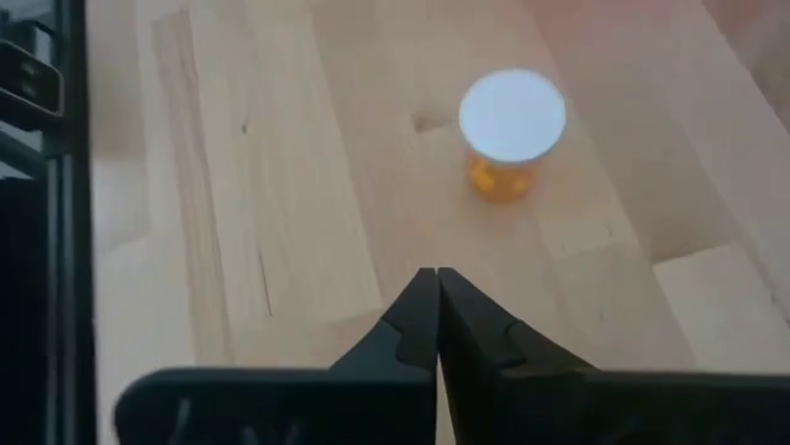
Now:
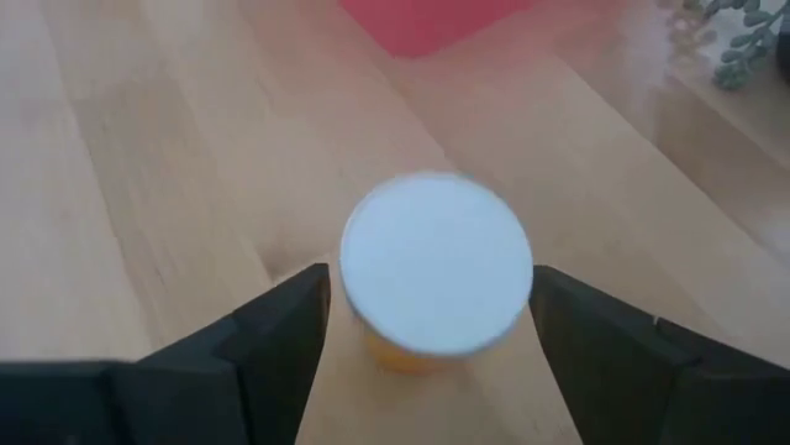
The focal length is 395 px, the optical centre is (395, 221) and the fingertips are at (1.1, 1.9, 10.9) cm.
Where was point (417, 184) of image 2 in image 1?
[509, 77]
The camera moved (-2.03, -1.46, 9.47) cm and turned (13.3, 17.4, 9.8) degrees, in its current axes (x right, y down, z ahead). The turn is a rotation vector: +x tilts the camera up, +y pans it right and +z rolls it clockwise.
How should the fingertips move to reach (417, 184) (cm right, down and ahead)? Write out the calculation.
Same point in image 1: (509, 77)
Lens distortion: small
Without the rotation = (509, 77) rotated by (-13.3, -17.4, -9.8) degrees = (367, 172)
Shift in x = 367 - 417 = -50 px
Pixels from centre = 367 - 395 = -28 px
Depth = (focal length * move right - pixels from centre * move ahead) / shift = (395 * (-2.03) - (-28) * 9.47) / (-50) = (-801.85 - (-265.16)) / (-50) = -536.69 / (-50) = 10.7 cm
Right of the camera = (x - centre x) * depth / focal length = (417 - 395) * 10.7 / 395 = 0.6 cm
Down from the camera = (y - centre y) * depth / focal length = (184 - 221) * 10.7 / 395 = -1.0 cm
Offset = (right, down, depth) - fingertips = (0.6, -1.0, 10.7) - (1.1, 1.9, 10.9) = (-0.5, -2.9, -0.2) cm
Is that point where the fingertips would close? no
